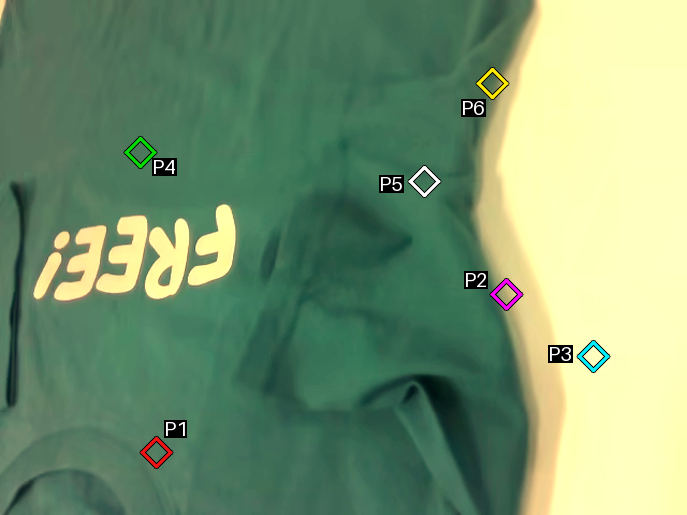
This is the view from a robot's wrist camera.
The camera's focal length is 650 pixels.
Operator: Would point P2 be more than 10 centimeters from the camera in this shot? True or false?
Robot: True.
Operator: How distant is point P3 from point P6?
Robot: 14.7 centimeters.
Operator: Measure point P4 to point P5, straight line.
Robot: 23.9 centimeters.
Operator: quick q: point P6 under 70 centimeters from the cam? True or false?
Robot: True.
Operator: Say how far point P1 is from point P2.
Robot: 20.8 centimeters.
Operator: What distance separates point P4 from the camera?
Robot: 46.6 centimeters.
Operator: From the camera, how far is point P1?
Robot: 35.7 centimeters.
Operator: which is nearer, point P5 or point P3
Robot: Point P3.
